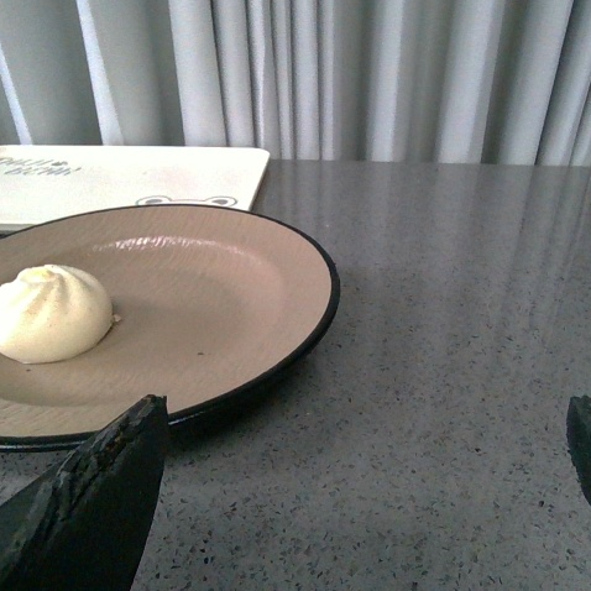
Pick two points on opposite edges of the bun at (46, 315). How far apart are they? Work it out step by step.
Actual span: about 5.0 cm
Edge pixels: (28, 268), (65, 360)
Span in the image = sqrt((65 - 28)^2 + (360 - 268)^2) = 99 px
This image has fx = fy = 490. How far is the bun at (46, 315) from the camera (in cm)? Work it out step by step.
Depth = focal length * actual span / span in the image = 490 * 5.0 / 99 = 24.7 cm
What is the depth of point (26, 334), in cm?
23.5
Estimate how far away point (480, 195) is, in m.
0.556
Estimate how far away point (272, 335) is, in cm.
25.0
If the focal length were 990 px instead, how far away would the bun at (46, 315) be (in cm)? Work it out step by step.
Depth = focal length * actual span / span in the image = 990 * 5.0 / 99 = 50.0 cm
